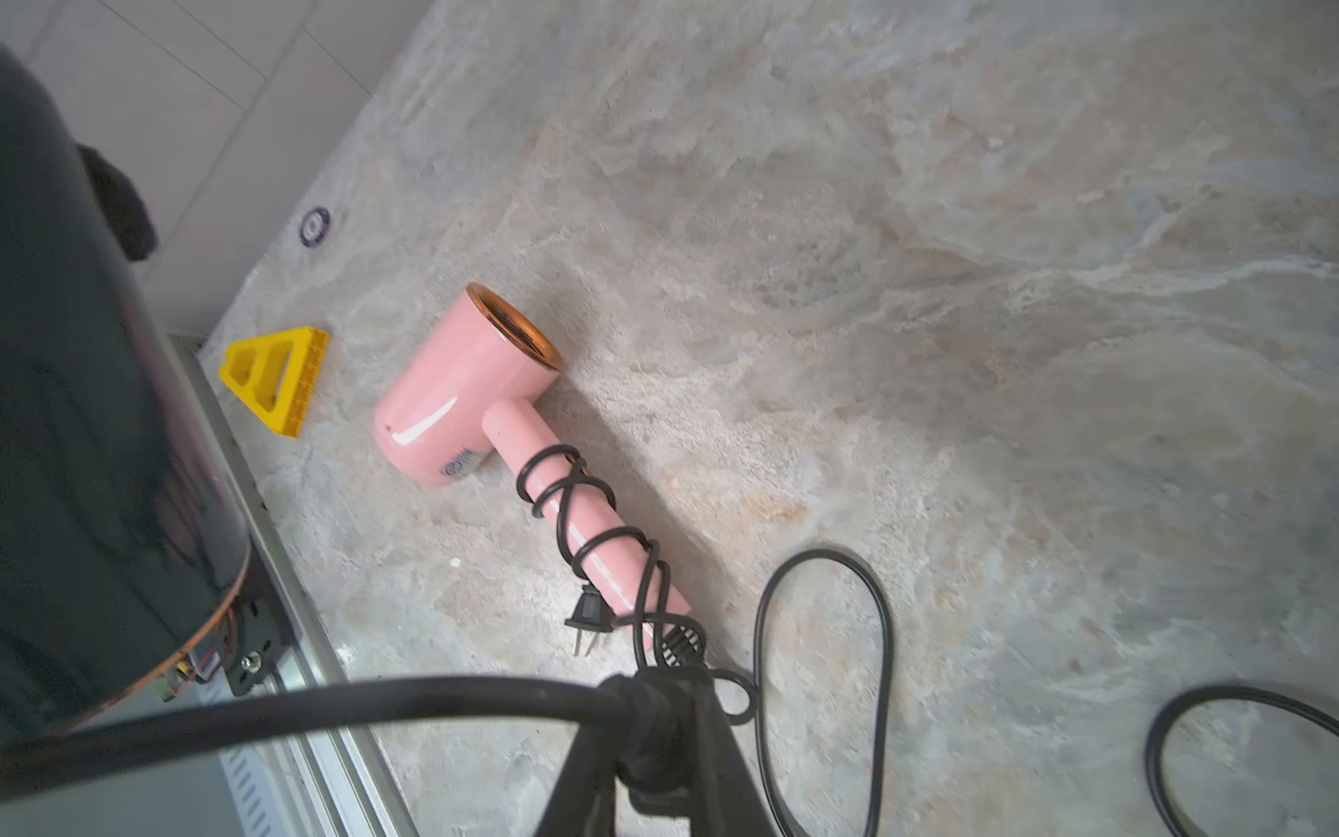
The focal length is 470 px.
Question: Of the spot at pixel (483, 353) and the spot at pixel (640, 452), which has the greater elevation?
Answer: spot at pixel (483, 353)

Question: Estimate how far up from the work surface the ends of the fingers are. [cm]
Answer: 18.4

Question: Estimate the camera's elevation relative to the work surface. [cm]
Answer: 28.0

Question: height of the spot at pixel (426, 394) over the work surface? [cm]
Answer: 7.0

